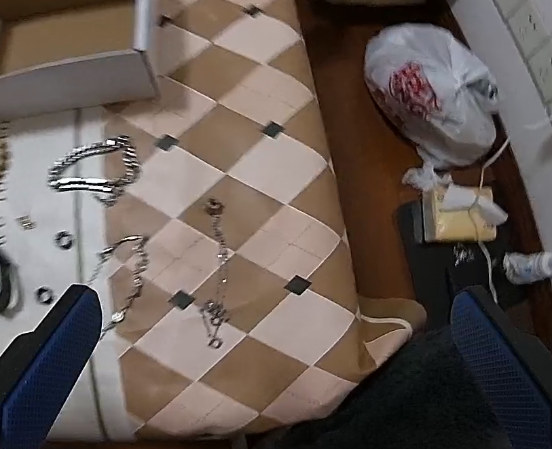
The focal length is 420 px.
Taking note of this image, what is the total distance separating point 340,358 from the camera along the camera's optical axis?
292mm

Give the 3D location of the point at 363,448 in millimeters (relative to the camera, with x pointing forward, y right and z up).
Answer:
(271, 63, -165)

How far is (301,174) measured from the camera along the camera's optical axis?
313 millimetres

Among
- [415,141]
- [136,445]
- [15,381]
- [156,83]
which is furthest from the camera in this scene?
[415,141]

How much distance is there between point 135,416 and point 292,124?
0.252 meters

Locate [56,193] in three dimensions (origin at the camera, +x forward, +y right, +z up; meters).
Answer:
(0.297, -0.173, 0.020)

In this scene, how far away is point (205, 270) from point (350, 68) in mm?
662

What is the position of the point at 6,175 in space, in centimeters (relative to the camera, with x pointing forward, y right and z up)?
(29.5, -22.4, 3.4)

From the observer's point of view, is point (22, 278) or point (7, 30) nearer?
point (22, 278)

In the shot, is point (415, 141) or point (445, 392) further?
point (415, 141)

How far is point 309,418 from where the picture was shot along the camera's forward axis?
0.289 metres

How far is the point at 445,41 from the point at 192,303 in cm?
66.9

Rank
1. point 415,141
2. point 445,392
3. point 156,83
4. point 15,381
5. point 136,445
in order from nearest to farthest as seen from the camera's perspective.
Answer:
point 15,381 → point 445,392 → point 156,83 → point 136,445 → point 415,141

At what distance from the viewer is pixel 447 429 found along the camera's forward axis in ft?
0.829

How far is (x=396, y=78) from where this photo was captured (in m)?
0.669

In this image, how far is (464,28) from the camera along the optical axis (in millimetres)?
760

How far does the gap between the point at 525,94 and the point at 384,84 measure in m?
0.272

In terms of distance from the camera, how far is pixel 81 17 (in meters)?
0.325

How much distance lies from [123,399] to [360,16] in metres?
0.872

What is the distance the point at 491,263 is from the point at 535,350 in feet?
2.477

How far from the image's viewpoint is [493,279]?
28.87 inches

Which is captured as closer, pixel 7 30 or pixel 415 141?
pixel 7 30

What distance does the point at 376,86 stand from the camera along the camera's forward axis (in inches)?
28.64
